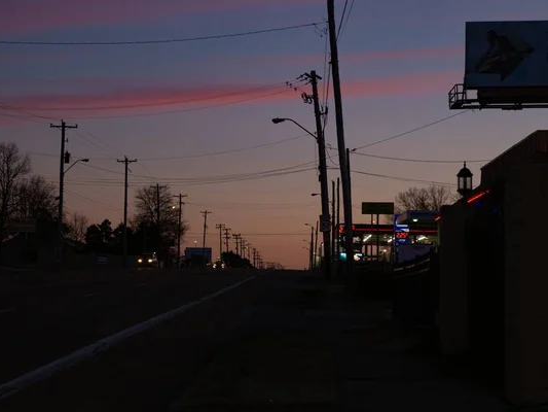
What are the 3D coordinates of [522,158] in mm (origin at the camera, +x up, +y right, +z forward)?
(757, 3938, 12001)

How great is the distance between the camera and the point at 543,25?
3448 cm

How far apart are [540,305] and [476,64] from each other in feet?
94.0

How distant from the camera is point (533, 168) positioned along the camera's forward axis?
7731mm

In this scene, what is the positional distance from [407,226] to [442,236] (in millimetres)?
42474

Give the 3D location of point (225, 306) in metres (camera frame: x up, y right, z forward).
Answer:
(-3.11, -1.50, 23.46)

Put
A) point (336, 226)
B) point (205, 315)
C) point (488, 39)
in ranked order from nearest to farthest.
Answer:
1. point (205, 315)
2. point (488, 39)
3. point (336, 226)

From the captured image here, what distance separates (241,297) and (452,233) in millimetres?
18010

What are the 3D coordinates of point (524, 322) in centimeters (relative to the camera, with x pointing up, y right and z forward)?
(-117, 251, 759)

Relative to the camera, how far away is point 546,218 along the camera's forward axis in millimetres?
7665

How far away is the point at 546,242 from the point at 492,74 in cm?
2830

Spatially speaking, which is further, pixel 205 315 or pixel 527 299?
pixel 205 315

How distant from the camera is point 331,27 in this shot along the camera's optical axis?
29.2 m

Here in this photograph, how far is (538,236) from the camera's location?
7685 mm

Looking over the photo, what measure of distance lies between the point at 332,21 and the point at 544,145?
18490mm

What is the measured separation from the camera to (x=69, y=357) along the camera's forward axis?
461 inches

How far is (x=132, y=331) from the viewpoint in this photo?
1556 cm

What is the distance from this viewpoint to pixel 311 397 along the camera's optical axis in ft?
28.0

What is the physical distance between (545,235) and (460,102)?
28.4 metres

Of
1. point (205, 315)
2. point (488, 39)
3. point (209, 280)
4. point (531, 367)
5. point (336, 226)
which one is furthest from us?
point (336, 226)

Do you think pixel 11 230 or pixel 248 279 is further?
pixel 11 230

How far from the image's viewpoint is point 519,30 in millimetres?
34570

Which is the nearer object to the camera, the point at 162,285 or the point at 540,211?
the point at 540,211
